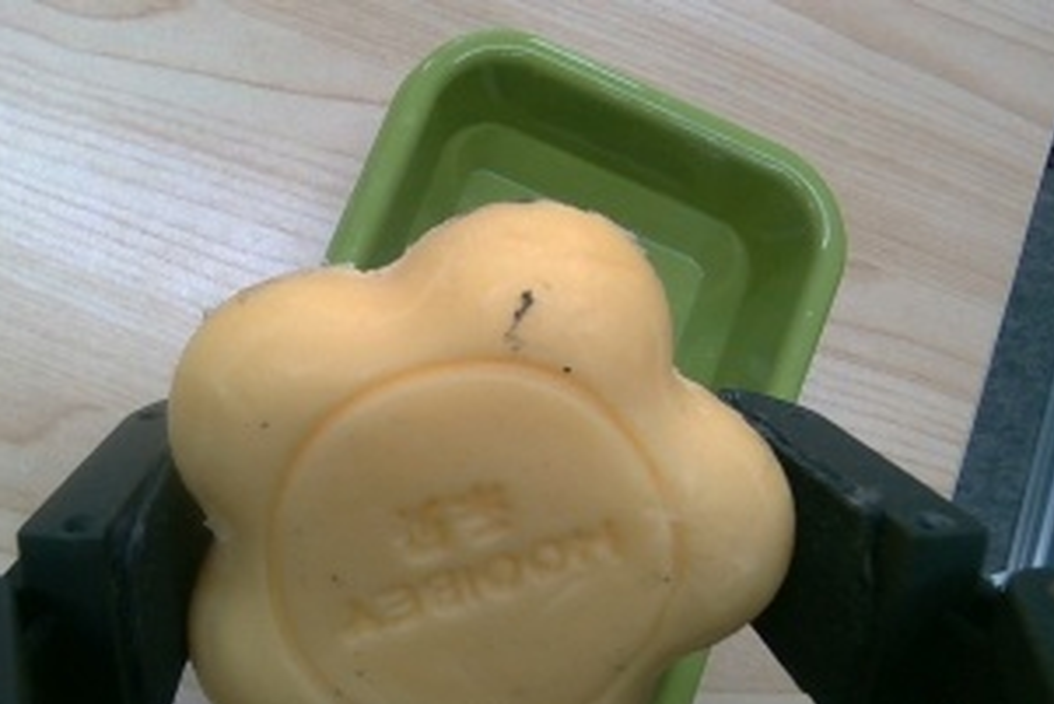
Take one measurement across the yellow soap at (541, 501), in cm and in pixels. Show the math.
Actual size: about 5.6 cm
Edge pixels: (194, 621), (747, 431)
Apparent size = sqrt((747 - 194)^2 + (621 - 431)^2) = 585 px
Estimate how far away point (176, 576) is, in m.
0.08
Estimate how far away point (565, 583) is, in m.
0.07
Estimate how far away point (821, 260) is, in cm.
14.8
